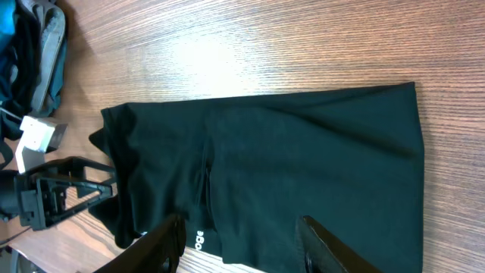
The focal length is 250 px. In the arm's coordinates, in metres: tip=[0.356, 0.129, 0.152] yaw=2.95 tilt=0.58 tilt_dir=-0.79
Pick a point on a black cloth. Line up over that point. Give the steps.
Black cloth: pixel (245, 163)
Going straight down, the gripper lands at: (320, 156)
Offset right in the picture: about -0.080 m
Offset up in the picture: about -0.016 m
Picture right, in the arm's axes = (cos(yaw), sin(yaw)) = (cos(2.95), sin(2.95)) = (-0.982, 0.190)
Picture up, in the arm's axes = (-sin(yaw), cos(yaw)) = (-0.190, -0.982)
Move = offset right * picture right + offset up * picture up = -0.080 * (-0.982, 0.190) + (-0.016) * (-0.190, -0.982) = (0.082, 0.001) m
New position = tip + move = (0.356, 0.129) + (0.082, 0.001) = (0.438, 0.130) m
Distance to move = sqrt(0.082^2 + 0.001^2) = 0.082 m
Lined up before moving (within 0.02 m)? 0.082 >= 0.02, so no
